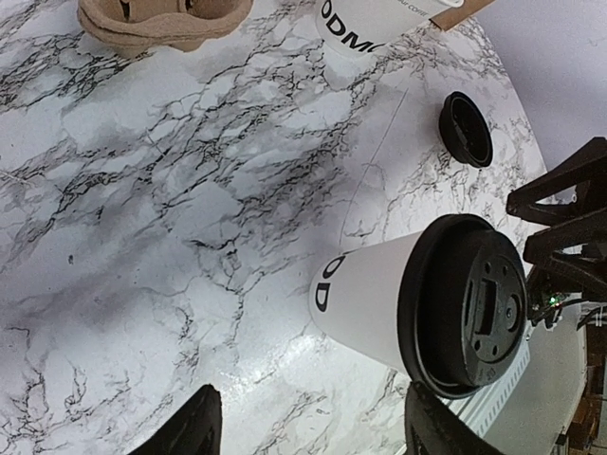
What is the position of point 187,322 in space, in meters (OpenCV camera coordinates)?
(-0.072, 0.053, 0.176)

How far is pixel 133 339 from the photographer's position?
15.9cm

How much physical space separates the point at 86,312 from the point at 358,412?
20.8 centimetres

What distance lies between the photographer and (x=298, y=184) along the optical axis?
0.222 metres

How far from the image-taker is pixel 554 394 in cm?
45.2

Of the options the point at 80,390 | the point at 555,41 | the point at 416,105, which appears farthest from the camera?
the point at 555,41

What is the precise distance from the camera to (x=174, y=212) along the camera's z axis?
18.0 cm

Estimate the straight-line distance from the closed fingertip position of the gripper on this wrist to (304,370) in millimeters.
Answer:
123

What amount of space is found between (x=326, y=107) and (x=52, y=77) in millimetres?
205

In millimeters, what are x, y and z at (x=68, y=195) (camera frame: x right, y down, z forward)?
(-139, -22, 149)

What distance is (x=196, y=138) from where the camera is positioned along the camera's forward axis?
190mm

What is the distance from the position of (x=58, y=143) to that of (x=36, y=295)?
0.090 metres

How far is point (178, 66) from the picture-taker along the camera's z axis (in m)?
0.187

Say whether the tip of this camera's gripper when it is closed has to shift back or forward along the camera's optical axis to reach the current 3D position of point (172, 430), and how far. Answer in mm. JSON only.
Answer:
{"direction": "back", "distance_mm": 29}

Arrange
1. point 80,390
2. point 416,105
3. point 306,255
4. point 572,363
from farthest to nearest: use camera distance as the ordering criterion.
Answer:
point 572,363
point 416,105
point 306,255
point 80,390

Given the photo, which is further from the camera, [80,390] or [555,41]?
[555,41]

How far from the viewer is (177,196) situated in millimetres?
182

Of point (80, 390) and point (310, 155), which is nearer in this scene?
point (80, 390)

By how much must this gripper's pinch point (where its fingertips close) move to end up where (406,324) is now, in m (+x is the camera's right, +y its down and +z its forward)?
(0.036, -0.018, 0.023)

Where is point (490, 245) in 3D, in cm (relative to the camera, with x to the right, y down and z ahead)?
(7.8, 0.5, 12.2)

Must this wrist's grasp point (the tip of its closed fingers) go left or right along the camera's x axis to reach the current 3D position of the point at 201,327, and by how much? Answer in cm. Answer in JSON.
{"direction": "left", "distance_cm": 6.6}

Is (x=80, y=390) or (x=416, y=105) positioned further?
(x=416, y=105)

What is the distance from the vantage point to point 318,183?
0.755ft

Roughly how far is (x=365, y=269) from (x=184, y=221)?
0.357ft

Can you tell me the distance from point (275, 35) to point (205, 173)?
5.31 inches

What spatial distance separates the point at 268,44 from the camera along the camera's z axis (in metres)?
0.223

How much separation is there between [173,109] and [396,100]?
0.676 feet
